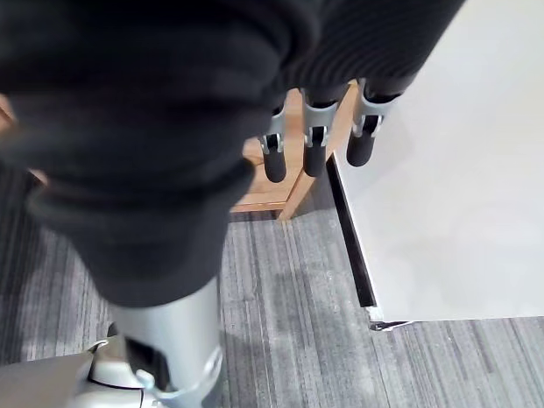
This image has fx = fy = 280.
Q1. How far does the surface at <135, 390> lie from the point of view of this shot, in centimetres?
A1. 21.6 cm

Q2. how far is the surface at <457, 216> from the surface at <55, 163> in real life
I need it in centimetres.
A2. 45.6 cm

Q3. Is the surface at <55, 163> set back farther from the camera than the surface at <277, 324>?
A3. no

Q4. Which lies at the greater depth: the surface at <505, 120> or the surface at <275, 205>?
A4. the surface at <275, 205>

Q5. The surface at <349, 303> — depth, in centimetres?
A5. 62.7 cm

